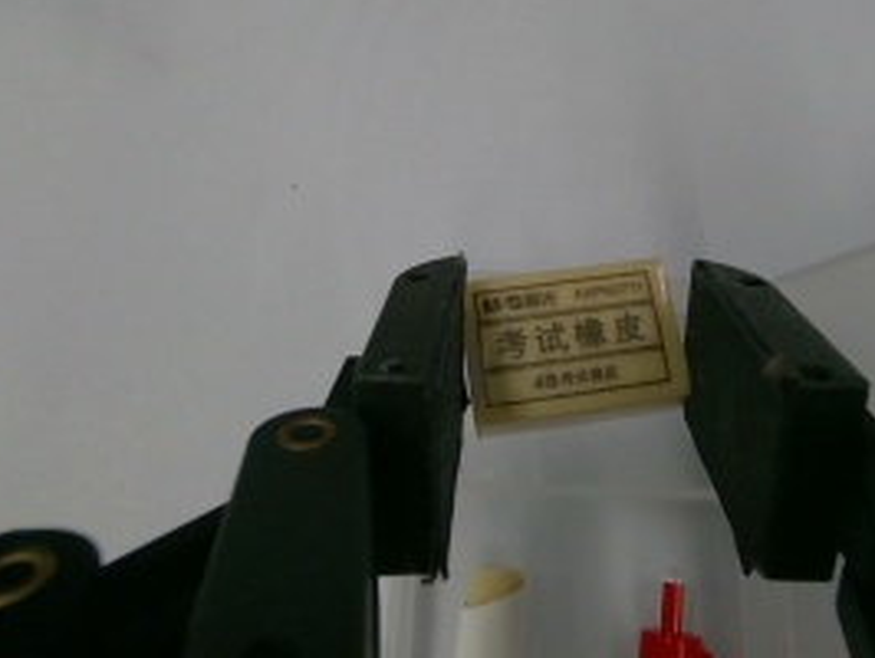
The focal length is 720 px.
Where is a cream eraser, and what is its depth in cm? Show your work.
Pixel: (577, 353)
Edge pixels: (469, 359), (677, 326)
Span in the image = √((677 - 469)² + (359 - 326)²) = 211 px
Real span ≈ 2.6 cm
Depth = focal length × real span / span in the image = 720 × 2.6 / 211 = 8.9 cm
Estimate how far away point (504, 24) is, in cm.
19.1
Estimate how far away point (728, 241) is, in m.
0.170
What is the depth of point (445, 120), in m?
0.181
